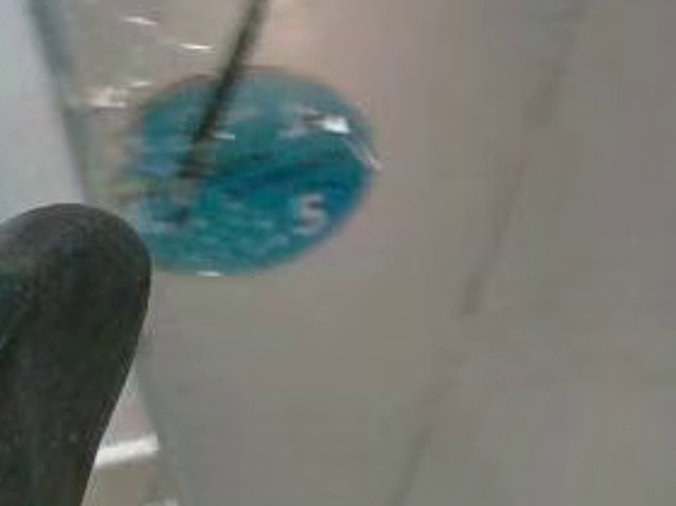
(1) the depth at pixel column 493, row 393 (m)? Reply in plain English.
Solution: It's about 0.351 m away.
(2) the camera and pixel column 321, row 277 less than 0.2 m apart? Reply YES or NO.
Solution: NO.
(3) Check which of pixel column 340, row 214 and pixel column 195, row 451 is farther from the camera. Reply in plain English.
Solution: Pixel column 195, row 451 is farther.
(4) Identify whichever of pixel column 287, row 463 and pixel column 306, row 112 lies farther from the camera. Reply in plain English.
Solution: Pixel column 287, row 463 sits farther back.
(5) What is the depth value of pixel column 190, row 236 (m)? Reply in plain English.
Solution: I'd say 0.281 m.
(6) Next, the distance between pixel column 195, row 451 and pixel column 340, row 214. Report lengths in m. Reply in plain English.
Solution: Straight line: 0.106 m.
